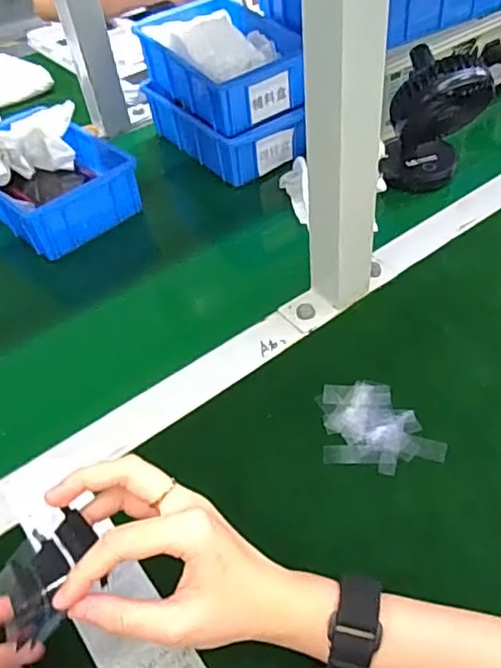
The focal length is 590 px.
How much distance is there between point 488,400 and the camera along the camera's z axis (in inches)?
17.74

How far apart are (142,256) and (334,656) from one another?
0.509 meters

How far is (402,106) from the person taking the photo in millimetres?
575

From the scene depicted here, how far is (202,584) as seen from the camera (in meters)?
0.287

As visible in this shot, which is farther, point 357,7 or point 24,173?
point 24,173

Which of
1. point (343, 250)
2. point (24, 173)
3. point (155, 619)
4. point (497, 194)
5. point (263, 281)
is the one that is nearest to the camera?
point (155, 619)

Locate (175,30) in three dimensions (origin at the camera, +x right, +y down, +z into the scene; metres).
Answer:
(-0.083, -0.344, 0.688)

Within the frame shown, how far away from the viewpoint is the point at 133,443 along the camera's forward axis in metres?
0.449

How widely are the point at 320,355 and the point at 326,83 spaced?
210mm

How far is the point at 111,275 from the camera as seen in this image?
0.680m

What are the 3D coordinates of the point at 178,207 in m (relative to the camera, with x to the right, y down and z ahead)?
(-0.091, -0.160, 0.759)

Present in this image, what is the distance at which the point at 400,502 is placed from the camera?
39.9 centimetres

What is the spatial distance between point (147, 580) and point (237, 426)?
4.99 inches

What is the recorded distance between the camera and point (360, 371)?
0.478 metres

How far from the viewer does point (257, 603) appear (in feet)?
0.969

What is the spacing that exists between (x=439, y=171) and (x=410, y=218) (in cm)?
6.2

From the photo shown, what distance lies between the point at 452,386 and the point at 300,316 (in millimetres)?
147

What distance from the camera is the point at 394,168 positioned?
663 mm

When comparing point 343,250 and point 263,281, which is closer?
point 343,250

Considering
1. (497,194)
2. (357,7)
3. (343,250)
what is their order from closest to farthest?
(357,7) → (343,250) → (497,194)

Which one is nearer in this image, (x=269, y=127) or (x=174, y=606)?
(x=174, y=606)

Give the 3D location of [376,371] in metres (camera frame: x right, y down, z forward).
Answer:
(0.105, 0.031, 0.476)

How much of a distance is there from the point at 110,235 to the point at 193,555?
1.517ft
